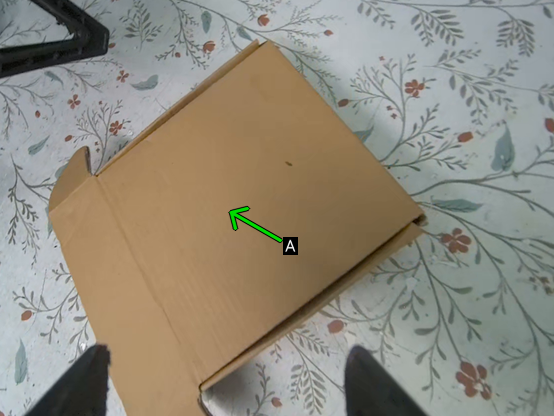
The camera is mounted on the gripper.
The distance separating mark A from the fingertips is 11.8 cm.
